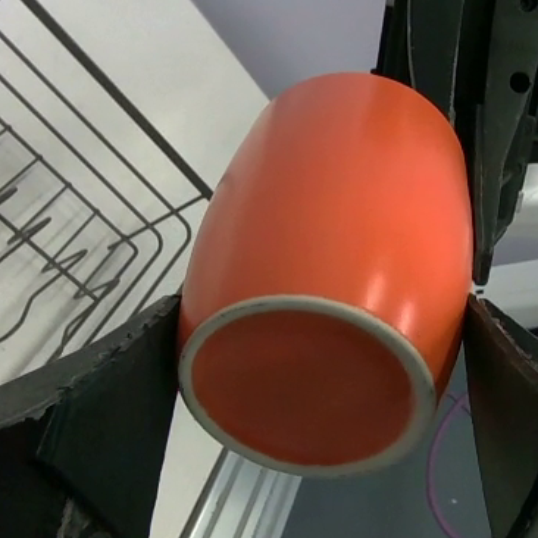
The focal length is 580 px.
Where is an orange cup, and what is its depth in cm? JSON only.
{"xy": [330, 280], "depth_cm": 11.9}
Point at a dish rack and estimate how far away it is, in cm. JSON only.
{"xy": [31, 228], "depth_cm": 45.1}
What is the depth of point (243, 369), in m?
0.125
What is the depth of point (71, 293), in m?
0.460
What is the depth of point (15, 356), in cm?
41.0
